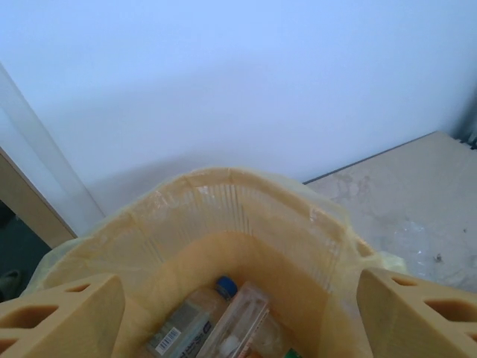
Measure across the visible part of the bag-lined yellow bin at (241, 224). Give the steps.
Real size ≈ 27.8 cm
Opposite edges: (41, 262), (382, 263)
Apparent size = √((382 - 41)² + (263 - 262)²) = 341 px
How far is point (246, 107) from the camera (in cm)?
50.8
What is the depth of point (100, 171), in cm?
48.5
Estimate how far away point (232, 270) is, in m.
0.433
